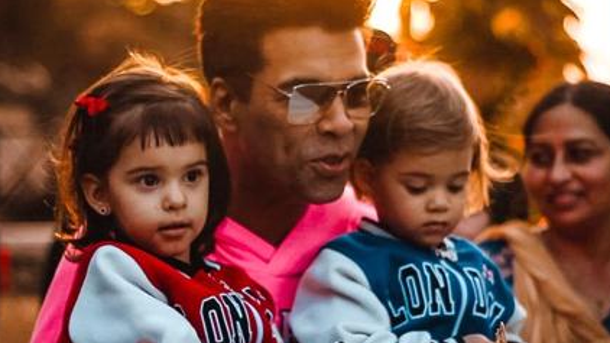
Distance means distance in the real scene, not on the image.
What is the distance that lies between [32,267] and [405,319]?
6.62 feet

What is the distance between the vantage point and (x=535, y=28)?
12.8 feet

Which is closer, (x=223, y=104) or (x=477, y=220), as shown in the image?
(x=223, y=104)

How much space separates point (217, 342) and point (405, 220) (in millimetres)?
537

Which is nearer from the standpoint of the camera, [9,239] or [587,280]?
[587,280]

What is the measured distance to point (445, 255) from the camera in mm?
3190

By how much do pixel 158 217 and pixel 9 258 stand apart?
233 centimetres

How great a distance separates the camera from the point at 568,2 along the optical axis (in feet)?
12.7

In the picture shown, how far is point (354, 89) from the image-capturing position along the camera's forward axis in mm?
3116

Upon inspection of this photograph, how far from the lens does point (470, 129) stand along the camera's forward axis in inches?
127

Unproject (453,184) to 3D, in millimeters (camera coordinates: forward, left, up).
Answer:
(3199, -318, -28)

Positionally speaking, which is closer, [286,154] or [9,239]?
[286,154]

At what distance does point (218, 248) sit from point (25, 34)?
1.84m

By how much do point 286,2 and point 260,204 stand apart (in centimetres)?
44

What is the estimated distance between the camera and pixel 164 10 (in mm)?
3593

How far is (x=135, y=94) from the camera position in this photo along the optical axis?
2.92 meters

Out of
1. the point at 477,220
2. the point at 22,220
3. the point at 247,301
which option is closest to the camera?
the point at 247,301

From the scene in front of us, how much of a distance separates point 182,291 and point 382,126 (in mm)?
616

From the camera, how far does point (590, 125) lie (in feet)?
12.5

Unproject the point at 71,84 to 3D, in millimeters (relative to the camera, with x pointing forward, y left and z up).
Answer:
(3767, 592, 220)

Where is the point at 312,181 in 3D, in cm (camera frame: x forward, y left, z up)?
(313, -2, -2)

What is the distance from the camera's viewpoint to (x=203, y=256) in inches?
116

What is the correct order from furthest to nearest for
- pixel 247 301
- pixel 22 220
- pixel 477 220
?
pixel 22 220 → pixel 477 220 → pixel 247 301
